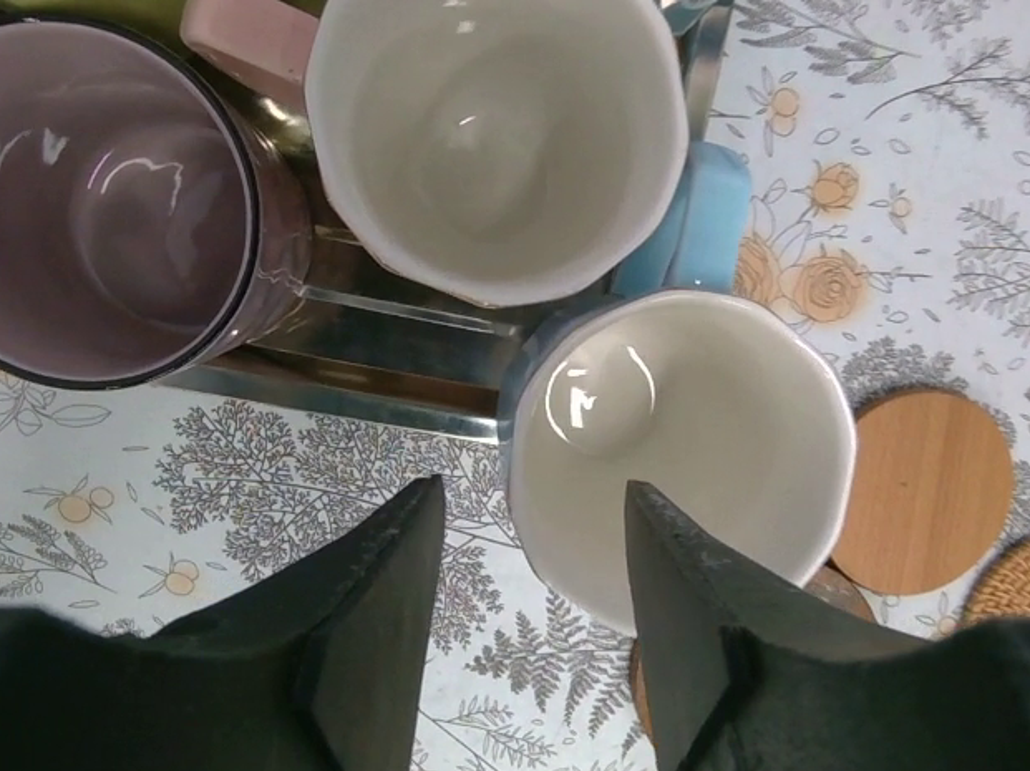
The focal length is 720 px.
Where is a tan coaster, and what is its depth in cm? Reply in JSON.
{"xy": [932, 481], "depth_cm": 29.9}
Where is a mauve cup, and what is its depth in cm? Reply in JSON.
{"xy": [92, 206], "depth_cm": 24.1}
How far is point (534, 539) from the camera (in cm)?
16.2
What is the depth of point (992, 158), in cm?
28.6
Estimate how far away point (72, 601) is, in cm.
27.5
